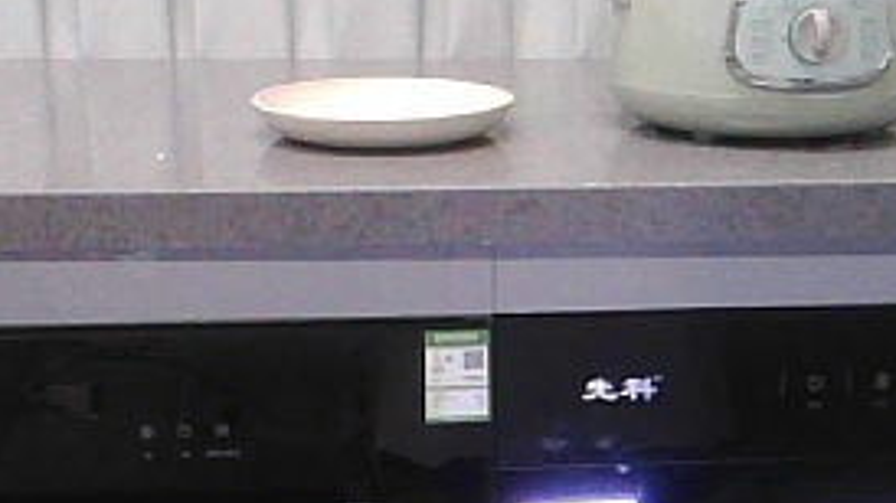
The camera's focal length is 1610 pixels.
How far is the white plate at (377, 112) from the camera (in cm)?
120.7
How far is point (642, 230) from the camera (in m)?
1.04
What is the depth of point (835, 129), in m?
1.19
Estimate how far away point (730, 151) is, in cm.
115.4
